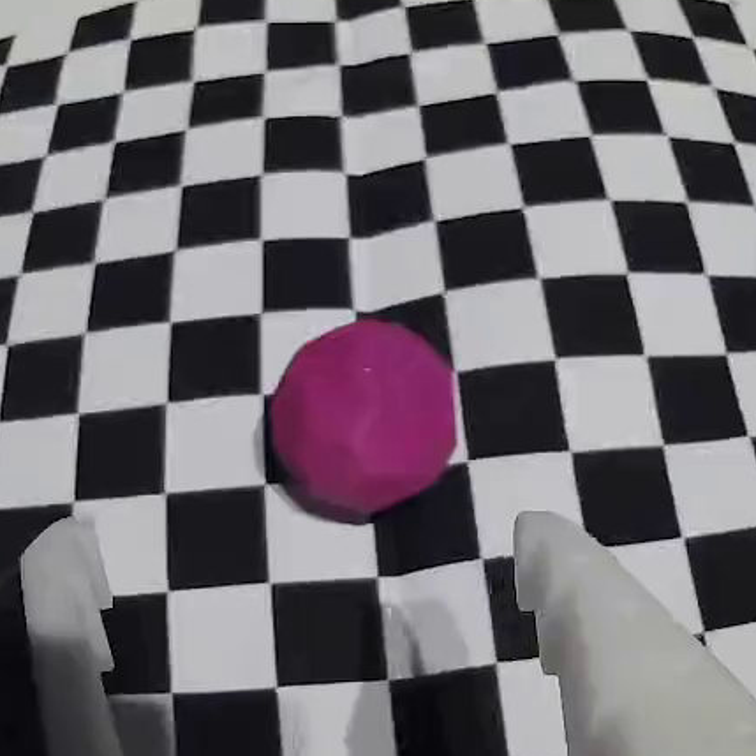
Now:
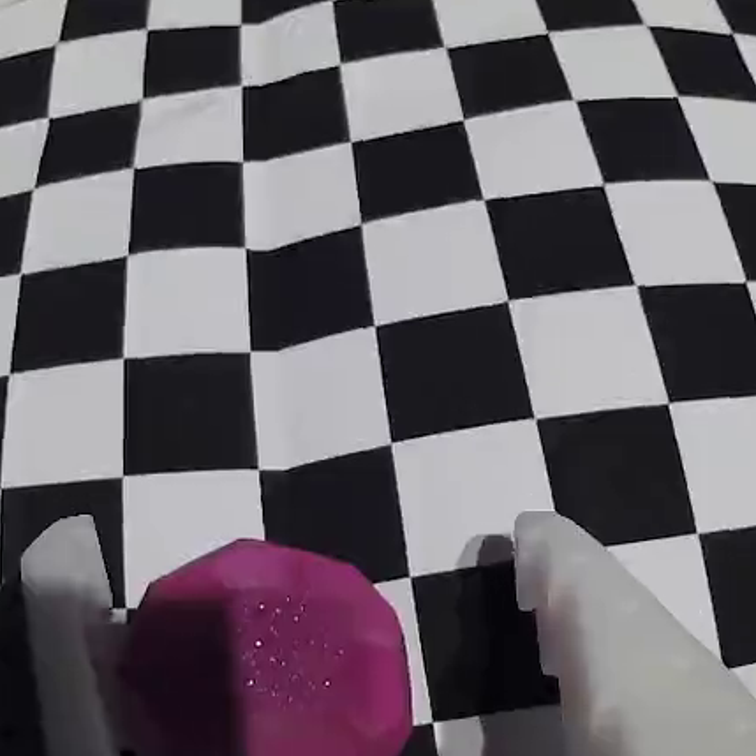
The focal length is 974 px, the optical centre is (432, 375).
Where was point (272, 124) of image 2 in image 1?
[362, 91]
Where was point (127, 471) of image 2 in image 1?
[266, 309]
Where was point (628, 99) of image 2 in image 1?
[613, 81]
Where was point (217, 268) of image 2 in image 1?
[326, 184]
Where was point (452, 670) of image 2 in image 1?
[483, 429]
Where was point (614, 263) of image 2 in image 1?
[596, 187]
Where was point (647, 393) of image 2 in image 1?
[615, 268]
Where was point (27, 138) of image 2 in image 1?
[177, 95]
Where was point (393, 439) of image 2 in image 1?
[447, 290]
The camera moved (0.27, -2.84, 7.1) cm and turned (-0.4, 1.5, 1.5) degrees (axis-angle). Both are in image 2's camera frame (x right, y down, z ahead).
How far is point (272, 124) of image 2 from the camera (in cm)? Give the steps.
In image 1: (362, 91)
Lens distortion: too large to triangulate
Depth by eye ≈ 17.2 cm
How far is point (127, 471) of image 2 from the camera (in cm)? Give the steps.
In image 1: (266, 309)
Lens distortion: too large to triangulate
Depth by eye ≈ 13.4 cm
